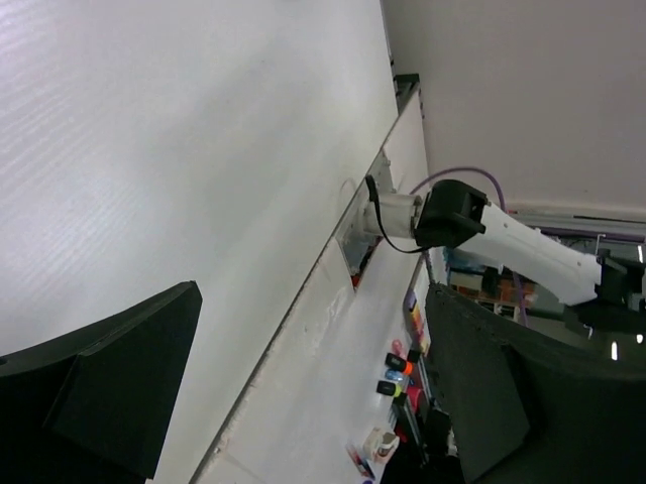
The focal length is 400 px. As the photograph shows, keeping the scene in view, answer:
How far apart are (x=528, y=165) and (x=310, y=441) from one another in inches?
25.94

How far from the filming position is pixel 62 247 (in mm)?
232

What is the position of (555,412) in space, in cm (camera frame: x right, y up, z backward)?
(3.8, -2.8, -6.5)

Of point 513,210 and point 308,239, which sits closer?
point 308,239

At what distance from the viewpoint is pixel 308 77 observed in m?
0.44

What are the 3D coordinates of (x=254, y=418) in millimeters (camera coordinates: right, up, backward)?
(-77, -188, -419)

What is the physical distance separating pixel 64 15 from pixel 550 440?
288 millimetres

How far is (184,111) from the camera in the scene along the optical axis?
29.8cm

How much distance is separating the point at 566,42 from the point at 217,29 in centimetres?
57.9

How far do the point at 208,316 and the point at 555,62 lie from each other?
67.4 cm

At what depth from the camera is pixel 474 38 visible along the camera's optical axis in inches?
26.43

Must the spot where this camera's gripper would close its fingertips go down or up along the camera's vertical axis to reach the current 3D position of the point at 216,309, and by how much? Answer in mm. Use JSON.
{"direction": "down", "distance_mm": 41}

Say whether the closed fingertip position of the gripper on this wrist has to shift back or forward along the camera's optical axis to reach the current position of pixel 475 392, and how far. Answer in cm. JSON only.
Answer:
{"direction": "back", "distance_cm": 4.9}

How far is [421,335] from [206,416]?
2.257ft

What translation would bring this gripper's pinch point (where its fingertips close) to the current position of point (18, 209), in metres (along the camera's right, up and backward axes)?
(-0.159, 0.036, -0.061)

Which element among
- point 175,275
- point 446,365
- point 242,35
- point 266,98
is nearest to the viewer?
point 446,365

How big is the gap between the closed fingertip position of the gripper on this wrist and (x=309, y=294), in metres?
0.35

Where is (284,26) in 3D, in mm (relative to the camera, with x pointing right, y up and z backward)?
(-43, 215, -391)

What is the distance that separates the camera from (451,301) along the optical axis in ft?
0.39

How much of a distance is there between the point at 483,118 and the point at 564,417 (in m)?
0.80

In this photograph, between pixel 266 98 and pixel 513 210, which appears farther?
pixel 513 210

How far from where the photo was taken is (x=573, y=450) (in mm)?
63

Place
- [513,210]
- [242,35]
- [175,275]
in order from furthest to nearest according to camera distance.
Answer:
[513,210], [242,35], [175,275]

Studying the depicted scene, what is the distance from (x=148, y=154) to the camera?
0.28 m

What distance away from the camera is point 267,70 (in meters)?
0.38

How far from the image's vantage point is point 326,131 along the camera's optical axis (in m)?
0.49

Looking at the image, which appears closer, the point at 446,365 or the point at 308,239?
the point at 446,365
